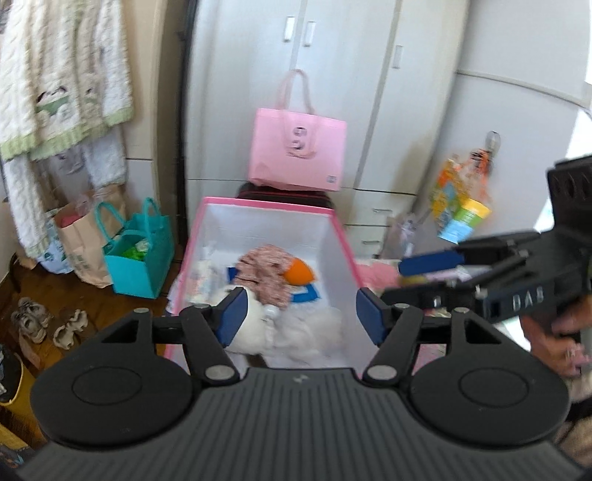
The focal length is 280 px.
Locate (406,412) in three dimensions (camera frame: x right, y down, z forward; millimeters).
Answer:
(23, 39, 46)

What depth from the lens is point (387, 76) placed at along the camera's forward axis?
91.1 cm

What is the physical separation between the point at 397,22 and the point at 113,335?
3.822 feet

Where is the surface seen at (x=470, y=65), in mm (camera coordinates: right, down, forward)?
(740, -703, 859)

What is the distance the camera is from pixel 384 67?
0.888 metres

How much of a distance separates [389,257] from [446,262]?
47.69 inches

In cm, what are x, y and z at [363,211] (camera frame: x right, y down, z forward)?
(30.0, -8.1, 126.8)

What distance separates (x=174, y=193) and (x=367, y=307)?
129.0 centimetres

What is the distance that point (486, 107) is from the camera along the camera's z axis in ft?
2.648

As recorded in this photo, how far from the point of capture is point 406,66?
35.14 inches

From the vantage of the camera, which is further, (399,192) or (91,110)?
(399,192)

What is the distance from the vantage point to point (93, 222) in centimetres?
79.1

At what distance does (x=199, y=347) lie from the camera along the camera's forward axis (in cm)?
6.9

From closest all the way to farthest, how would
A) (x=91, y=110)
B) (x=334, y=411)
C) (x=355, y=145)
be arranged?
(x=334, y=411) → (x=91, y=110) → (x=355, y=145)

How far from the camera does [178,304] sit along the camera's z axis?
0.769 feet

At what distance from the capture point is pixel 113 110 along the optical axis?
0.729 m

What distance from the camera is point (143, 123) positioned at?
92.9 cm

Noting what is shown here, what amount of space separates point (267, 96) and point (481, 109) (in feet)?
2.732

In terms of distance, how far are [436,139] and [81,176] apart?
1.640 meters

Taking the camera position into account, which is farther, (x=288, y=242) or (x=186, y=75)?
(x=186, y=75)

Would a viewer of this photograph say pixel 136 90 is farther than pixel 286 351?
Yes

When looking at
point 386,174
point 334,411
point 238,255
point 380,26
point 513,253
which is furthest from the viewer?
point 386,174

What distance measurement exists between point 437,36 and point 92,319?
6.169ft
